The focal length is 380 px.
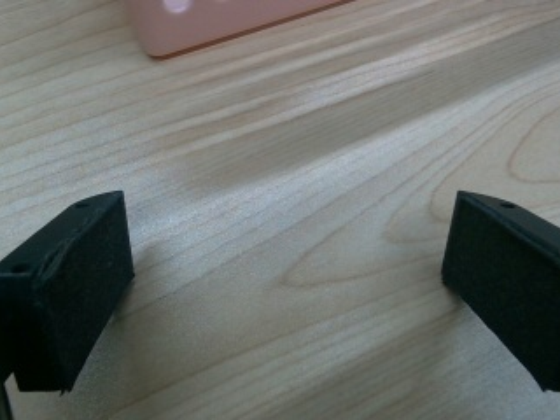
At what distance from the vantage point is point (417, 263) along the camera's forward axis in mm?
104

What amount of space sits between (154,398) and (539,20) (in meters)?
0.18

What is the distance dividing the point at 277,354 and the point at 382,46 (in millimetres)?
111

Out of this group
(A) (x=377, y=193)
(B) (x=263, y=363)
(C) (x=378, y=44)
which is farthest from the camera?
(C) (x=378, y=44)

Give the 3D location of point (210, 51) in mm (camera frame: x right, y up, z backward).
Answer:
(-25, 56, -133)

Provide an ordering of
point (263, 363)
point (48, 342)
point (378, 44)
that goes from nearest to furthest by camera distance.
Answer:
1. point (48, 342)
2. point (263, 363)
3. point (378, 44)

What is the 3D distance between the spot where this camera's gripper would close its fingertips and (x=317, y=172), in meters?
0.02

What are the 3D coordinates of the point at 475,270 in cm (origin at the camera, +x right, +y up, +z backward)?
(4.2, -1.3, -8.5)

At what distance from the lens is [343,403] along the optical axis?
0.09 metres

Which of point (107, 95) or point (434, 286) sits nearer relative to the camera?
point (434, 286)

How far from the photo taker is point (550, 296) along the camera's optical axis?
0.07 meters

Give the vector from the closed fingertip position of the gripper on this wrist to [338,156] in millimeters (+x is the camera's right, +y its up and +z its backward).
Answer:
(14, 23, -4)

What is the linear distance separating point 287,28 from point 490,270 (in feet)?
0.35

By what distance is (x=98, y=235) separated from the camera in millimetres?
76

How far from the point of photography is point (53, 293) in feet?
0.20

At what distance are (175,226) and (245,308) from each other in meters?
0.03

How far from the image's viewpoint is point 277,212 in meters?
0.11

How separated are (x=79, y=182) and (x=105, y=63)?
0.05 meters

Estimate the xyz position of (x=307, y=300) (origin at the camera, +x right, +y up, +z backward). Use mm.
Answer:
(7, -23, -98)

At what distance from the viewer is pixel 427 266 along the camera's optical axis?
104 mm

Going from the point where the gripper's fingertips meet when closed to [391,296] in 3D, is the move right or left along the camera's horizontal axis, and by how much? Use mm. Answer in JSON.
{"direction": "right", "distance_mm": 25}

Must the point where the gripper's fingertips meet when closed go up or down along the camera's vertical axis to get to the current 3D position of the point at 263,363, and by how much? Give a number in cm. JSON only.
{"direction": "down", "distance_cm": 3.0}

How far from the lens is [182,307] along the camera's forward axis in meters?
0.10

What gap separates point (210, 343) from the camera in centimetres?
9.2

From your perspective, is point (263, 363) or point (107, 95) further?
point (107, 95)
